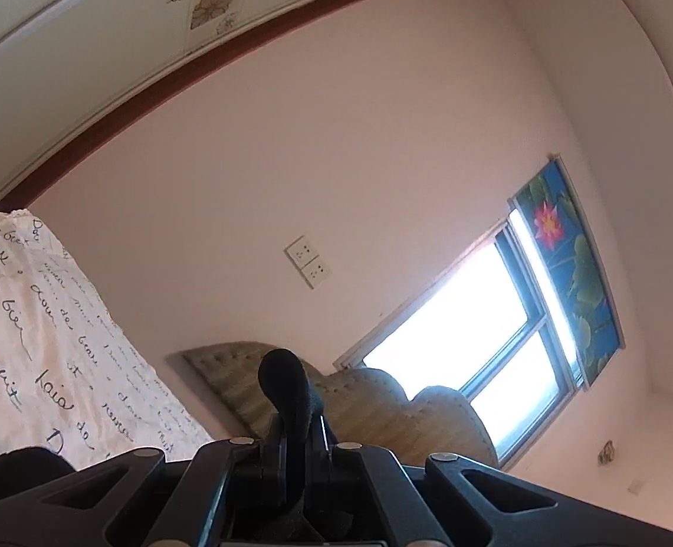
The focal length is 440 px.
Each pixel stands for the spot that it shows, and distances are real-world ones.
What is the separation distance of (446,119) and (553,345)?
50.56 inches

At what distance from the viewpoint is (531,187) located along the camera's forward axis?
199.7cm

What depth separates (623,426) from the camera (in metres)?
2.46

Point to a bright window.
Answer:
(476, 338)

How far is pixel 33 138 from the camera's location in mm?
974

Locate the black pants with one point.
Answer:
[285, 391]

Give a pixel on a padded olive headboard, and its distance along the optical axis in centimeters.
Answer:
(364, 403), 163.5 centimeters

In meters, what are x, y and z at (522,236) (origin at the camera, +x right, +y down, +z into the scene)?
(0.896, -0.193, 1.985)

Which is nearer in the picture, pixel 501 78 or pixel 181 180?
pixel 181 180

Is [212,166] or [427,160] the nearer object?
[212,166]

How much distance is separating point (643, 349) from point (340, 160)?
8.192ft

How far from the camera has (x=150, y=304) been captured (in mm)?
1380

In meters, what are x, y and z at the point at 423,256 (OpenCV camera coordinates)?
(0.358, -0.071, 1.787)

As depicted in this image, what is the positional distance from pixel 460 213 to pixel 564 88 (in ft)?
3.57

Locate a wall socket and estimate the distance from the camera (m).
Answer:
(305, 256), 1.588 m

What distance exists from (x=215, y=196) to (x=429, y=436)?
4.221 feet

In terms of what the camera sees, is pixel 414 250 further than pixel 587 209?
No

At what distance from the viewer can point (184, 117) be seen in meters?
1.41

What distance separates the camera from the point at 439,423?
1779 mm

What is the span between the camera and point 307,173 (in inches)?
62.49

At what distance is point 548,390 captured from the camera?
2.21 m
